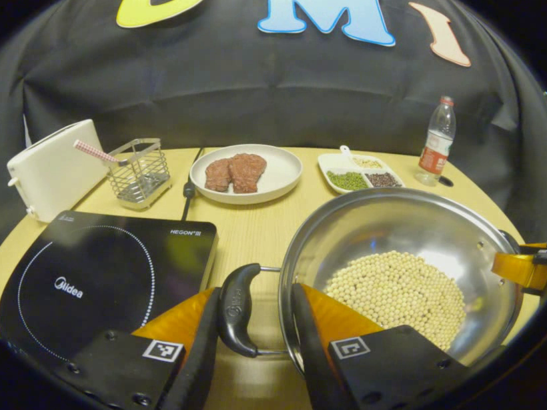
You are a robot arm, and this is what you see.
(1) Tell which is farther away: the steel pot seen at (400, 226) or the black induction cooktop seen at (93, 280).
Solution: The steel pot.
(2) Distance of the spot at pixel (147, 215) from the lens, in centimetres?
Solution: 33.8 centimetres.
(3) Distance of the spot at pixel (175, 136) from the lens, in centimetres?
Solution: 52.9 centimetres.
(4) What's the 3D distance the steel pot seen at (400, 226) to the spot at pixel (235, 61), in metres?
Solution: 0.519 metres.
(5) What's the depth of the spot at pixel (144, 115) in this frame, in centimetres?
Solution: 47.3 centimetres.
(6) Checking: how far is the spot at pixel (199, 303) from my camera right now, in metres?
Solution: 0.116 metres.
